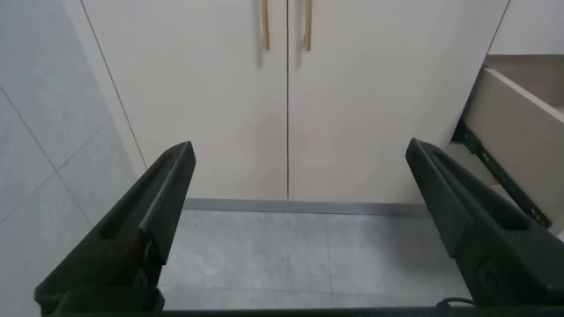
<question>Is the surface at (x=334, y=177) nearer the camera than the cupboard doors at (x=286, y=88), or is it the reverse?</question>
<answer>the cupboard doors at (x=286, y=88)</answer>
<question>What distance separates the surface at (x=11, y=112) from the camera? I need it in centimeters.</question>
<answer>45.6 cm</answer>
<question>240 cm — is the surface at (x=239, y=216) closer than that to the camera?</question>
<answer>yep</answer>
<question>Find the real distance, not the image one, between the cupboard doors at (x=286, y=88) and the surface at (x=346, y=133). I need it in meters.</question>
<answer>0.199 m</answer>
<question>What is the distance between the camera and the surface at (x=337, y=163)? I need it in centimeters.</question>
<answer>80.5 cm</answer>
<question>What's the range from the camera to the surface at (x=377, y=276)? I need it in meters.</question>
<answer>0.816 m</answer>
